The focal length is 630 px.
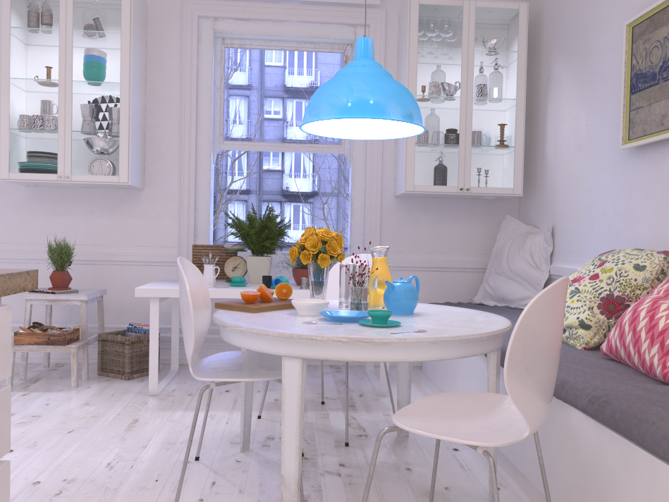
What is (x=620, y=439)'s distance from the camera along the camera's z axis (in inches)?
69.4

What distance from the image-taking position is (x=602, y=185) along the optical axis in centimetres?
340

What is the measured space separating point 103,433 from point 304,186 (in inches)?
209

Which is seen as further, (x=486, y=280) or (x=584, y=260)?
(x=486, y=280)

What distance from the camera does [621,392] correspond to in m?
1.89

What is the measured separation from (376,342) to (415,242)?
279 cm

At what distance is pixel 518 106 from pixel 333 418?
8.03ft

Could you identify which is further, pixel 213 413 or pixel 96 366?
pixel 96 366

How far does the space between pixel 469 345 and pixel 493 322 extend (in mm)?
312

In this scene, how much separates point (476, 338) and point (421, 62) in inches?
105

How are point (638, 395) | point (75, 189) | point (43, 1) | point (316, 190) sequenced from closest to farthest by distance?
point (638, 395), point (43, 1), point (75, 189), point (316, 190)

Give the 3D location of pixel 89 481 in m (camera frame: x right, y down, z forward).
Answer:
(-0.91, 0.86, 2.33)

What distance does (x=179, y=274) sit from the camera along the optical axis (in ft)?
7.19

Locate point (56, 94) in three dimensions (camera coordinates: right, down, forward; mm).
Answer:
(-1777, -1004, 4024)

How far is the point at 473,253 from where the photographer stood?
463 centimetres

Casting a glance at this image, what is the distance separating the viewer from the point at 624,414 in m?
1.72

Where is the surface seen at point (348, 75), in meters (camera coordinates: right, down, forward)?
(0.06, -0.74, 2.64)

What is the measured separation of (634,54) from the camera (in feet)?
9.83

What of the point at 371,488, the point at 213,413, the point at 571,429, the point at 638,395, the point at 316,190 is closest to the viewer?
the point at 638,395

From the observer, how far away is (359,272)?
2.62 m

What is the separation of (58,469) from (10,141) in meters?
2.41

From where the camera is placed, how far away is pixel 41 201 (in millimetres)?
4417

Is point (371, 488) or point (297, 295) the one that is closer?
point (371, 488)
